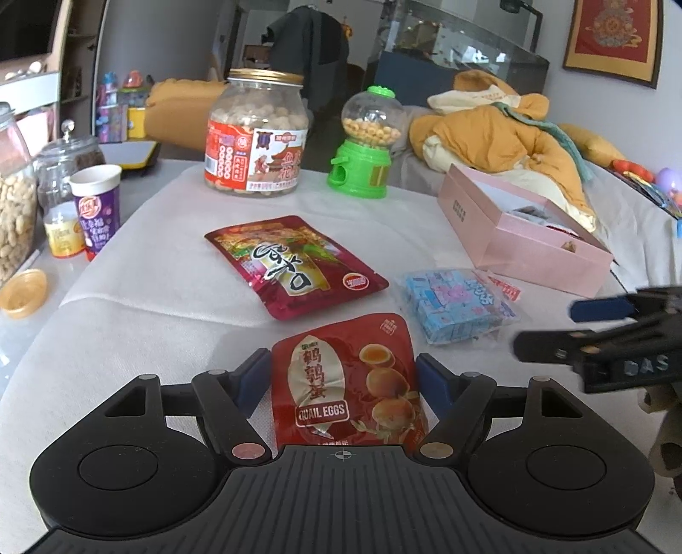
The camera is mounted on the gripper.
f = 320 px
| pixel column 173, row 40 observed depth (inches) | 99 |
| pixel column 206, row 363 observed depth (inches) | 6 |
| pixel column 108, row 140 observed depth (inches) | 80 |
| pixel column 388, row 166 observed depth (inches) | 16 |
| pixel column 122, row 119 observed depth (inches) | 83 |
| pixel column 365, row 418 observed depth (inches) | 5 |
